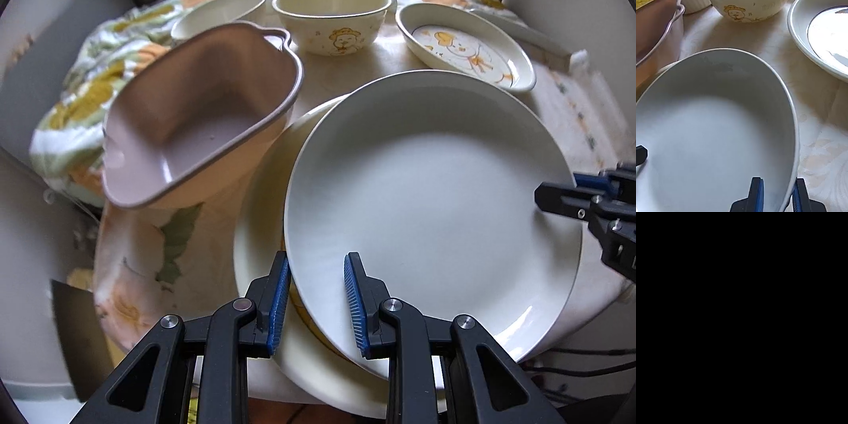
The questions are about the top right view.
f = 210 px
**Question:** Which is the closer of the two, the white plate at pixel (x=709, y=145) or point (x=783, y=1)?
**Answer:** The white plate at pixel (x=709, y=145).

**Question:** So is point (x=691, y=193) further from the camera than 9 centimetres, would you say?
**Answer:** Yes.

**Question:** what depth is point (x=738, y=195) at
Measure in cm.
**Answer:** 13.6 centimetres.

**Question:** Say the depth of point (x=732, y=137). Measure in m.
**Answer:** 0.161 metres.

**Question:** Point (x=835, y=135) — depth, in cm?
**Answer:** 15.5 centimetres.

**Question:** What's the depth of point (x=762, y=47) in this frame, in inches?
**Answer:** 8.7 inches.

